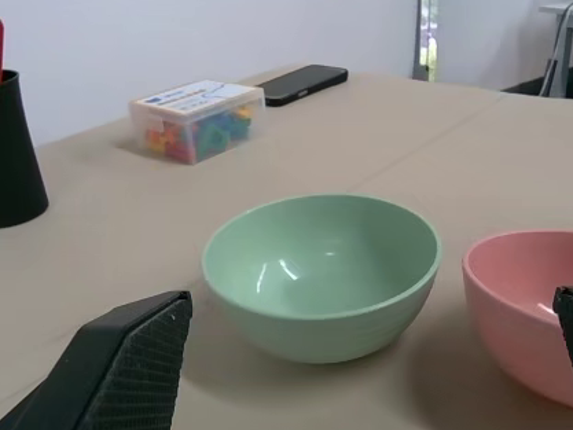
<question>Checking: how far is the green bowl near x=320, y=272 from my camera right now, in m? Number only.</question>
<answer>0.358</answer>
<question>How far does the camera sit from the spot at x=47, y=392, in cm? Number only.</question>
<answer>6.5</answer>
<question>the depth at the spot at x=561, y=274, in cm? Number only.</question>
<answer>29.6</answer>
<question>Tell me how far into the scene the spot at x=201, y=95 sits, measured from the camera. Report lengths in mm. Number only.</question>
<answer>633</answer>
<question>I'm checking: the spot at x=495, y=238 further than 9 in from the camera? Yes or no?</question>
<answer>yes</answer>
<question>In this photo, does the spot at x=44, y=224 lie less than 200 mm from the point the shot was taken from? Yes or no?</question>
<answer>no</answer>
